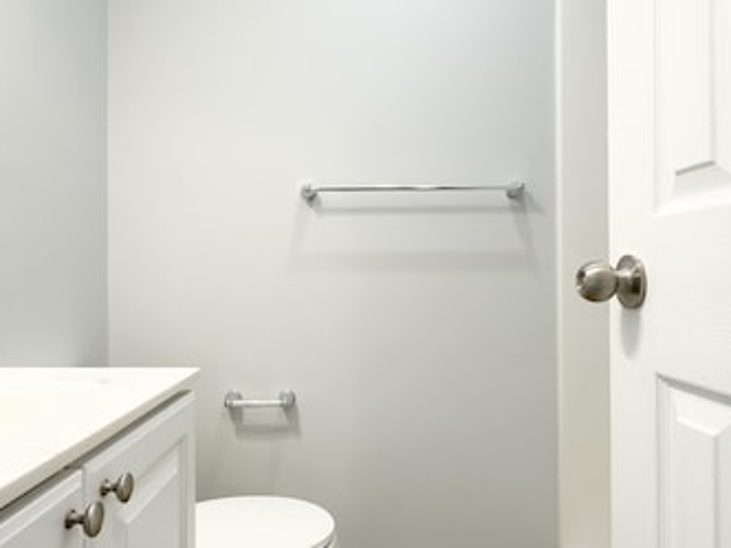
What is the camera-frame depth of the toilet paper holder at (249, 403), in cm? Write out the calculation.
Edge pixels: (223, 401), (296, 401)
True size across the line of sight ≈ 20.9 cm
Size in pixels = 296 − 223 = 73 px
Focal length ≈ 620 px
Depth = focal length × true size / size in pixels = 620 × 20.9 / 73 = 177.5 cm
